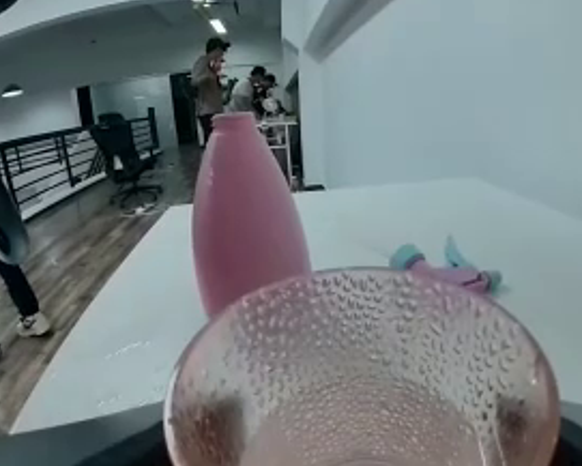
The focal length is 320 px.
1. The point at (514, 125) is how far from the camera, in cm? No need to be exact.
Maybe 53 centimetres.
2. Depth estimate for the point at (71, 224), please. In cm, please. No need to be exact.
Close to 335 centimetres.
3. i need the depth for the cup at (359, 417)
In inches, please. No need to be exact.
Roughly 4 inches.
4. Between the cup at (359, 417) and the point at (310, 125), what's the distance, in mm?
The distance is about 3585 millimetres.
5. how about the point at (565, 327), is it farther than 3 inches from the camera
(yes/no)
Yes.
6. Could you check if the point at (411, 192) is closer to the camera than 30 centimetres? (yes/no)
No.
